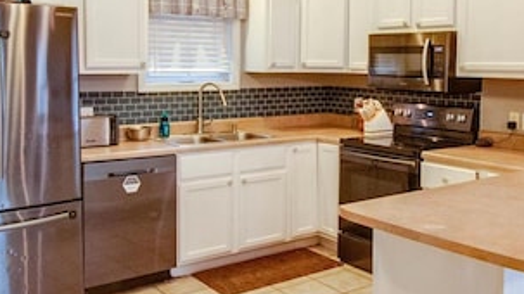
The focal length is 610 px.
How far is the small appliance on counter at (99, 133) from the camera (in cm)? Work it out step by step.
Edge pixels: (80, 131), (118, 131)
True size ≈ 25.0 cm
Apparent size = 118 - 80 = 38 px
Depth = focal length × true size / apparent size = 610 × 25.0 / 38 = 401.3 cm
